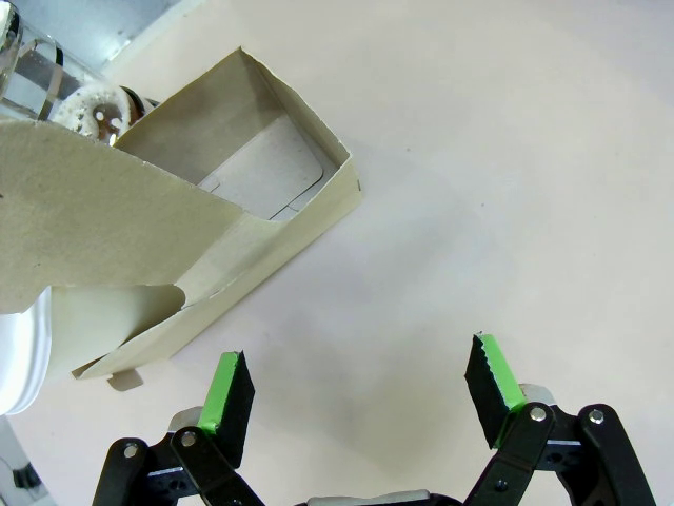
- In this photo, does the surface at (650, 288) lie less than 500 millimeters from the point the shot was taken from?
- yes
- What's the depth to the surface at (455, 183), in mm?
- 234 millimeters
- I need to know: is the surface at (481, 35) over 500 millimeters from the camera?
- no
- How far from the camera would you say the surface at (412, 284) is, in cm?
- 23.5 centimeters
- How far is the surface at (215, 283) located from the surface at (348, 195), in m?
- 0.084 meters
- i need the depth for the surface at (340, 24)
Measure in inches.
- 9.9 inches
